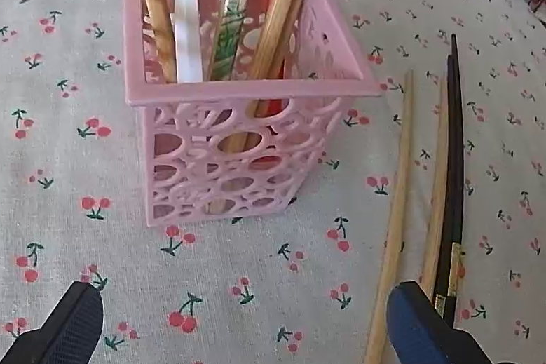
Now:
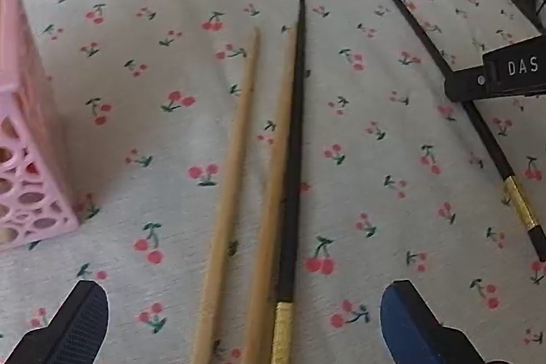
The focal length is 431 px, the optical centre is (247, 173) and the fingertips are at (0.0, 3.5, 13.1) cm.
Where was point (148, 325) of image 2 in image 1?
[337, 301]
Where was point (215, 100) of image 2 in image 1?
[383, 125]
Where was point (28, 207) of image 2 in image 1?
[268, 185]
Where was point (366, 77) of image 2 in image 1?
[486, 128]
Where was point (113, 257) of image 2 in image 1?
[309, 241]
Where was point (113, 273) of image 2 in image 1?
[309, 254]
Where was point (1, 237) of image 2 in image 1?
[217, 208]
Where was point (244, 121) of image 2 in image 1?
[407, 147]
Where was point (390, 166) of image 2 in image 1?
[501, 203]
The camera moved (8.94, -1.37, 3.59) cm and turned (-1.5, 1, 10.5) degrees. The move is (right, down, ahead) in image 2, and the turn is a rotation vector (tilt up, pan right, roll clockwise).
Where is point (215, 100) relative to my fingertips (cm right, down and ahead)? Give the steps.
Same point in image 1: (383, 125)
Lens distortion: small
Without the rotation = (383, 125) rotated by (1.5, -1, -10.5) degrees = (363, 91)
Shift in x = 363 − 215 = 148 px
Pixels from centre = 363 − 247 = 116 px
Depth = (focal length × move right − pixels from centre × move ahead) / shift = (431 × 8.94 − 116 × 3.59) / 148 = (3853.14 − 416.44) / 148 = 3436.7 / 148 = 23.2 cm
Right of the camera = (x − centre x) × depth / focal length = (215 − 247) × 23.2 / 431 = -1.7 cm
Down from the camera = (y − centre y) × depth / focal length = (100 − 173) × 23.2 / 431 = -3.9 cm
From the fingertips = (right, down, depth) − fingertips = (-1.7, -3.9, 23.2) − (0.0, 3.5, 13.1) = (-1.7, -7.4, 10.1) cm
Between the fingers? no
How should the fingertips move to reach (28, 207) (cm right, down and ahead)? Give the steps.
Same point in image 1: (268, 185)
Lens distortion: too large to triangulate
Depth by eye ≈ 14.8 cm
Right of the camera ≈ -8.3 cm
Down from the camera ≈ 1.3 cm
From the fingertips = (right, down, depth) − fingertips = (-8.3, 1.3, 14.8) − (0.0, 3.5, 13.1) = (-8.3, -2.2, 1.7) cm
Between the fingers? no
